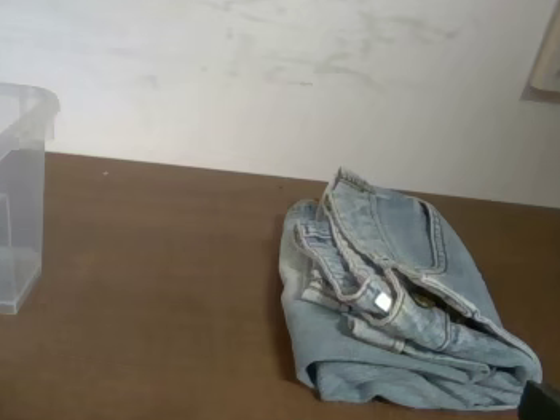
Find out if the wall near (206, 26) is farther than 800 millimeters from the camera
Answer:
nope
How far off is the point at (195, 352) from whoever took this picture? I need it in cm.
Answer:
That's 34.3 centimeters.
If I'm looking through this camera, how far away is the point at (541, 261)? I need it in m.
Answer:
0.546 meters.
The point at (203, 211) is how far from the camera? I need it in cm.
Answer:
Approximately 52.5 centimeters.
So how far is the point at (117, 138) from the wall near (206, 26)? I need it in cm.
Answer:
Roughly 16.5 centimeters.
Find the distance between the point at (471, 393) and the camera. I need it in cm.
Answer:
Around 34.6 centimeters.
